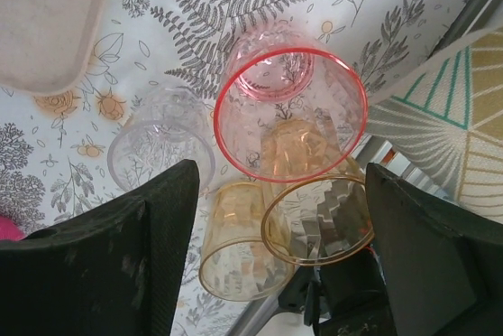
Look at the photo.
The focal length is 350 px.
The distance separating the magenta cloth at pixel <5, 229> from the fingertips is 27.8 cm.
